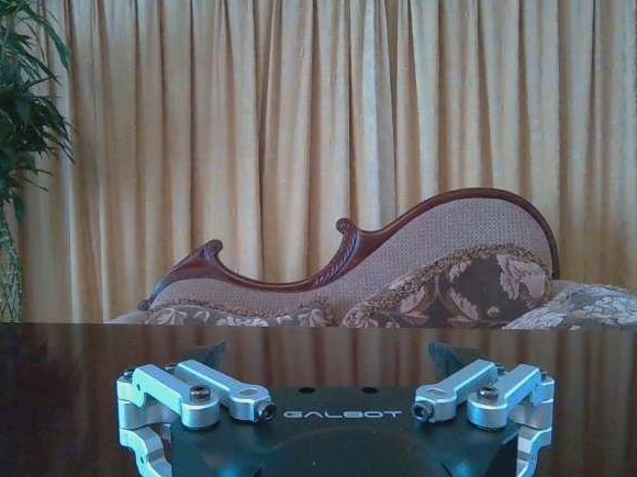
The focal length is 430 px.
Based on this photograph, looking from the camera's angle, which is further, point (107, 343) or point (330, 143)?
point (330, 143)

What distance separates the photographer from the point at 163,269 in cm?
241.7

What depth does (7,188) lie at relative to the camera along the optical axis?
1.860 metres

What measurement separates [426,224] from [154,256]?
5.086 feet

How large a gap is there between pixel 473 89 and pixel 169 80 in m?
1.631

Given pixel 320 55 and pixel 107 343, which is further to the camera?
pixel 320 55

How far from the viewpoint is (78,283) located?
2437 mm

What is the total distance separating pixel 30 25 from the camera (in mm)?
2180

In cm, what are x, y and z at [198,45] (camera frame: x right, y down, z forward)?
(-66.1, -106.2, 236.5)

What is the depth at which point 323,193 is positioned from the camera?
7.573 feet

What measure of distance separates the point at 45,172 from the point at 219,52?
1.186 metres

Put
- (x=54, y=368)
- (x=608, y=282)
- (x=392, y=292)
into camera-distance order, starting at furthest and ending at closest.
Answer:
(x=608, y=282) → (x=392, y=292) → (x=54, y=368)

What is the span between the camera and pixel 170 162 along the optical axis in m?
2.391

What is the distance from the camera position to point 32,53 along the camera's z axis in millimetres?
2229

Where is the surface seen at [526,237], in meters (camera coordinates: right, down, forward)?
(0.781, -0.003, 1.630)

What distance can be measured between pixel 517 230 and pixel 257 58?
5.207 feet

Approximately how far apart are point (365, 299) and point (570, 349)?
1091 millimetres

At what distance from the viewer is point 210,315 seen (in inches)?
61.62

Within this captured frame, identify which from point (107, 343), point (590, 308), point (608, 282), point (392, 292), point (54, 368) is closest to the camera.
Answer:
point (54, 368)

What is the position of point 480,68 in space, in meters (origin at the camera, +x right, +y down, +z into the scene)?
(0.826, -0.869, 2.230)

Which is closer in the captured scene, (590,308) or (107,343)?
(107,343)

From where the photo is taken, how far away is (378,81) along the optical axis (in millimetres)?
2244

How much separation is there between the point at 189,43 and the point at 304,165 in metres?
0.937
